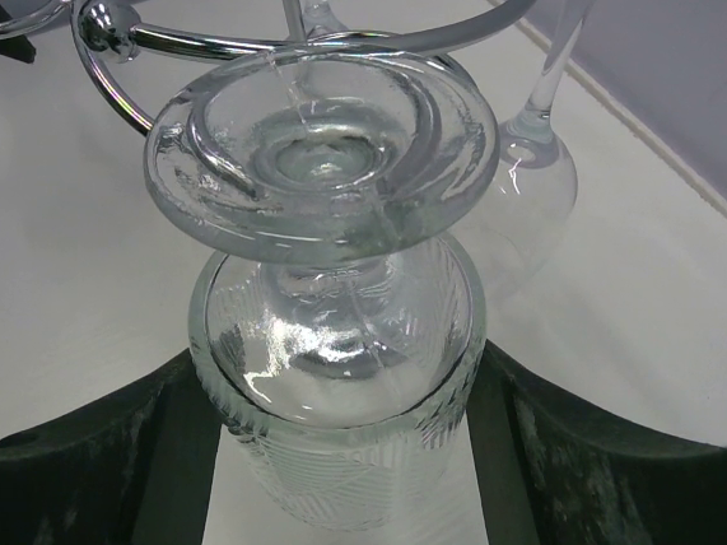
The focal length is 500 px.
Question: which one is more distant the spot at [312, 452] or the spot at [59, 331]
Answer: the spot at [59, 331]

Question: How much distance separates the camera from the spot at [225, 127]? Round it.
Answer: 3 inches

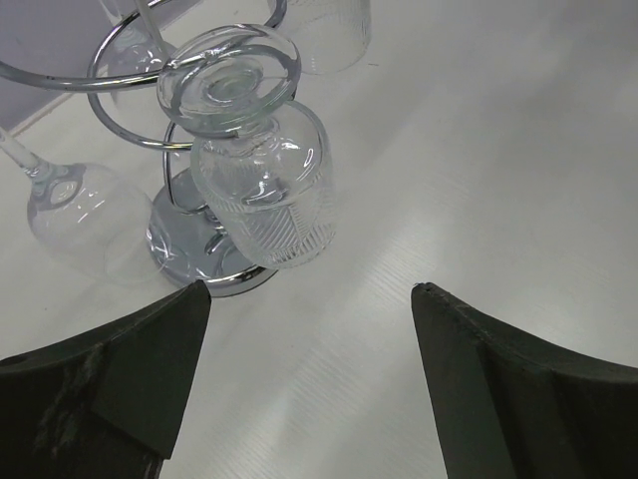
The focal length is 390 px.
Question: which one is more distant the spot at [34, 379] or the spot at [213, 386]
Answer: the spot at [213, 386]

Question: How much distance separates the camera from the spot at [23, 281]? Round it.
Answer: 15 inches

